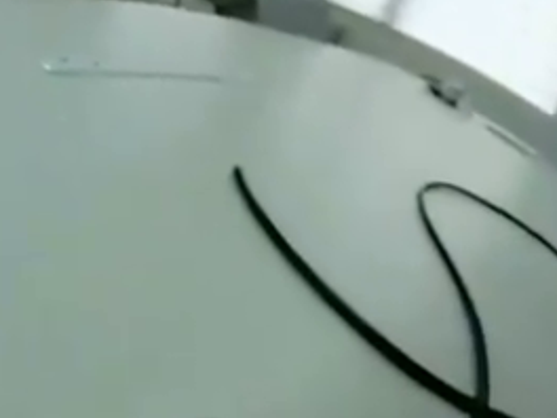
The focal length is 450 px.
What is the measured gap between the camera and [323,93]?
686 mm

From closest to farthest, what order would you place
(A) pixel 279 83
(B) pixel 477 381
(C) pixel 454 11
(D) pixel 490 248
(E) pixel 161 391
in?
(E) pixel 161 391
(B) pixel 477 381
(D) pixel 490 248
(A) pixel 279 83
(C) pixel 454 11

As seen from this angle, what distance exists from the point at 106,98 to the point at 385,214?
0.805 ft

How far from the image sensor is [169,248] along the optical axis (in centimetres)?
20.6

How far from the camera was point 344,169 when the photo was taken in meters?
0.40

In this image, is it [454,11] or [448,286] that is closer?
[448,286]

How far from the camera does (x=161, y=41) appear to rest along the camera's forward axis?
0.63 metres

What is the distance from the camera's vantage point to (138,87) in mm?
399

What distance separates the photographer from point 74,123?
28.5 cm

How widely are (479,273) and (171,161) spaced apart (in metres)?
0.25

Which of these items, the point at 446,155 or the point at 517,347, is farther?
the point at 446,155

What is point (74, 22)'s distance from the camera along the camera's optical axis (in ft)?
1.95

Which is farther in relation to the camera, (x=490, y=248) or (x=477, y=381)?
(x=490, y=248)

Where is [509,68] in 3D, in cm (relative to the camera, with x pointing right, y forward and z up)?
(125.2, 208.3, 75.9)

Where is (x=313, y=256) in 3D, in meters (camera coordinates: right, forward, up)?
(0.020, 0.248, -0.026)

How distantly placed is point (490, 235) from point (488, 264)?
82mm

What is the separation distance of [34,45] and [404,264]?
1.456 ft

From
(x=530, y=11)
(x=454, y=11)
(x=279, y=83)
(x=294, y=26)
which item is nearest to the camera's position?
(x=279, y=83)

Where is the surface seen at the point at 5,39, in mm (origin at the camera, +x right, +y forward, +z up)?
(-308, 427, 210)

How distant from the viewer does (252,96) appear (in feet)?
1.68

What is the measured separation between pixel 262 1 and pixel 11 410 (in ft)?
4.97

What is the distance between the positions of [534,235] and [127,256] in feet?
1.65

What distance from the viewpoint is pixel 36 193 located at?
0.661 ft
